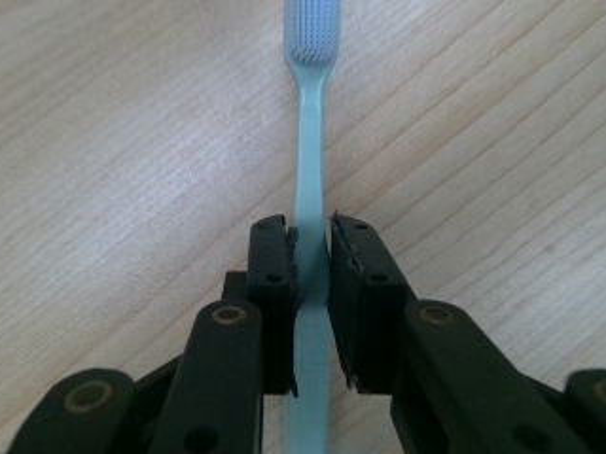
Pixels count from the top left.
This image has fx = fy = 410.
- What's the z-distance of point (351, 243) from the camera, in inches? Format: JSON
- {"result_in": 3.6}
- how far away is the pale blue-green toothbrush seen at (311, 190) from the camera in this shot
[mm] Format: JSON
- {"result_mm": 110}
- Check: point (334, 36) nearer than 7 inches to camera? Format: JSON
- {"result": true}
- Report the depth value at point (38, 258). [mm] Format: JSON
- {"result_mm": 127}
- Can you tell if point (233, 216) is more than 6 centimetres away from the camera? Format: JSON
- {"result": true}
